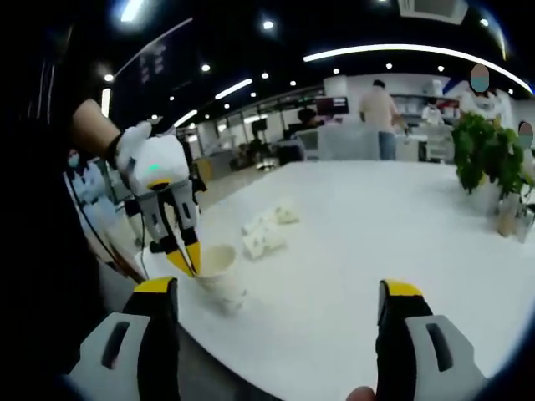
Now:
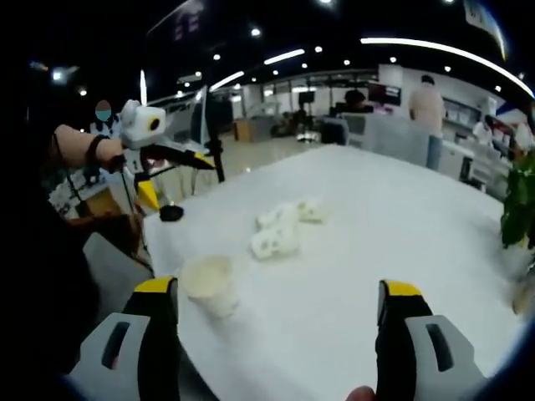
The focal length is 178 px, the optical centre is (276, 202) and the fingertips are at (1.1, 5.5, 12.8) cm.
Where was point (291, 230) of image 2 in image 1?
[275, 228]
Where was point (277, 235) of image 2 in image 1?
[265, 232]
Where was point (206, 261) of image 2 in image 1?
[215, 248]
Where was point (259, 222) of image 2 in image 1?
[245, 230]
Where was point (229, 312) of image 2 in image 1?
[237, 297]
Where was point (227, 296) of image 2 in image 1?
[234, 283]
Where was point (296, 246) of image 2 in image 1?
[282, 241]
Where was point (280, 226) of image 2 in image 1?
[265, 226]
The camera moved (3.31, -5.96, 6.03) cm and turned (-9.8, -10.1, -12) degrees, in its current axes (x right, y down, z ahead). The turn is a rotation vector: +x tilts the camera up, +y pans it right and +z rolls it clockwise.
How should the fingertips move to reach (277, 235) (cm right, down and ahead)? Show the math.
Match in image 1: (265, 232)
Lens distortion: small
Corrected for the turn = (265, 232) rotated by (9.8, 10.1, 12) degrees = (293, 202)
Parallax in y = 202 − 235 = -33 px
Pixels from centre = 202 − 202 = 0 px
Depth = (focal length × move down − pixels from centre × move ahead) / parallax = (178 × (-5.96) − 0 × 6.03) / (-33) = (-1060.88 − 0) / (-33) = -1060.88 / (-33) = 32.1 cm
Right of the camera = (x − centre x) × depth / focal length = (277 − 276) × 32.1 / 178 = 0.2 cm
Down from the camera = (y − centre y) × depth / focal length = (235 − 202) × 32.1 / 178 = 6.0 cm
From the fingertips = (right, down, depth) − fingertips = (0.2, 6.0, 32.1) − (1.1, 5.5, 12.8) = (-0.9, 0.5, 19.3) cm
Would the fingertips close on that exact spot? no
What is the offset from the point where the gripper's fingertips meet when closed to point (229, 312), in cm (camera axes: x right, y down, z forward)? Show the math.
Match in image 1: (237, 297)
Lens distortion: too large to triangulate
Estimated depth ≈ 21.1 cm
Right of the camera ≈ -6.7 cm
Down from the camera ≈ 15.5 cm
From the fingertips = (right, down, depth) − fingertips = (-6.7, 15.5, 21.1) − (1.1, 5.5, 12.8) = (-7.8, 10.0, 8.3) cm
Would the fingertips close on that exact spot? no
